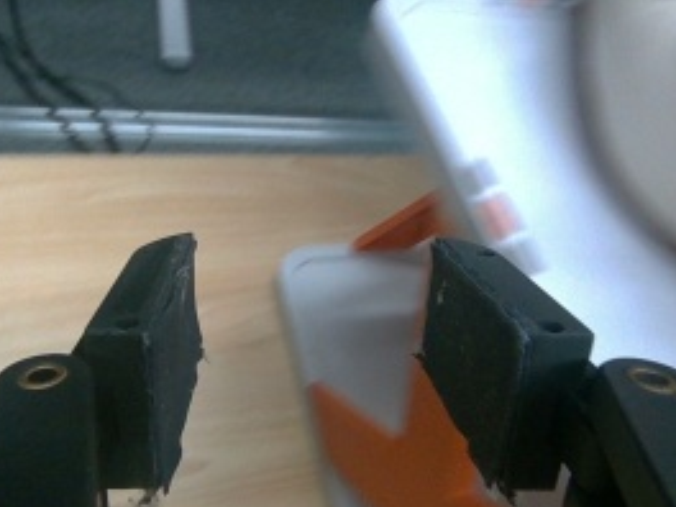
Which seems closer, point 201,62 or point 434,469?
point 434,469

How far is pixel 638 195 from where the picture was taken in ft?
0.559

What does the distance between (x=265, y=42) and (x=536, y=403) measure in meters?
1.505

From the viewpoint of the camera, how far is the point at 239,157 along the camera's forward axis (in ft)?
1.195

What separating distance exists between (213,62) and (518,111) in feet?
4.257

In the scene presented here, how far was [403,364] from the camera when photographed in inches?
12.05

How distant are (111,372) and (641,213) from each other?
153mm

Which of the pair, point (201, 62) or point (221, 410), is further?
point (201, 62)

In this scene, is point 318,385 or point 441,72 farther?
point 318,385

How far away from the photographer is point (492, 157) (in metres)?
0.162

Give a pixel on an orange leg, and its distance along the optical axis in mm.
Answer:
(416, 457), 197 mm

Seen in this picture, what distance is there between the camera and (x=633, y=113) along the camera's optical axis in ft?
0.554

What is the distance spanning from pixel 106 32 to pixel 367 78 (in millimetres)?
668

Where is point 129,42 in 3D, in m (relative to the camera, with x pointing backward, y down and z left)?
(-1.307, -0.517, 0.510)

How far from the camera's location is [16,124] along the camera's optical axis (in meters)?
1.072

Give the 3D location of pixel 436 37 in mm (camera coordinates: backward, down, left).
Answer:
(-188, -70, -31)

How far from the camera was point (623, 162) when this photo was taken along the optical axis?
0.171 m

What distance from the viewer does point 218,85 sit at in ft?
4.285
